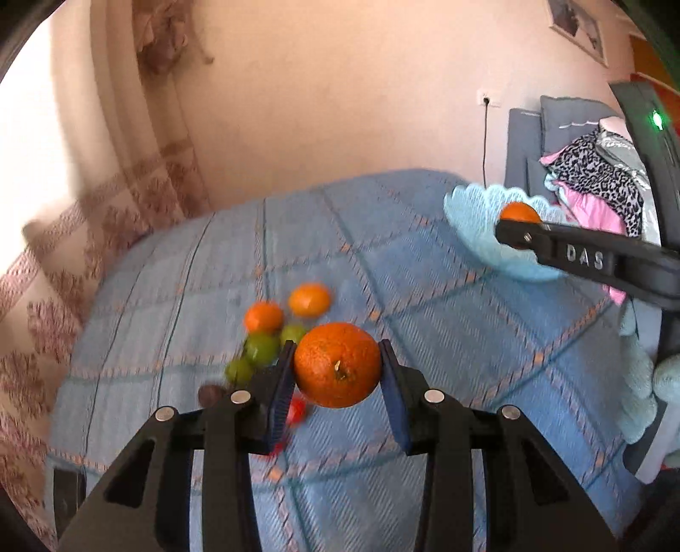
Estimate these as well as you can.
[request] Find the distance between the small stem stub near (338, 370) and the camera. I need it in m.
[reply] From where the picture was taken, the small stem stub near (338, 370) is about 0.095 m away.
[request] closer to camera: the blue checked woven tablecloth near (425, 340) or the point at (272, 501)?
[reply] Depth-wise, of the blue checked woven tablecloth near (425, 340) and the point at (272, 501), the nearer is the point at (272, 501).
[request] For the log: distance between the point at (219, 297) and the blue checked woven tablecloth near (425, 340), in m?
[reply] The point at (219, 297) and the blue checked woven tablecloth near (425, 340) are 0.254 m apart.
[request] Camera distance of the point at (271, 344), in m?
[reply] The photo places the point at (271, 344) at a depth of 0.233 m.
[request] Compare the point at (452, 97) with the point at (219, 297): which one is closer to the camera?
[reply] Comparing the point at (452, 97) with the point at (219, 297), the nearer to the camera is the point at (219, 297).
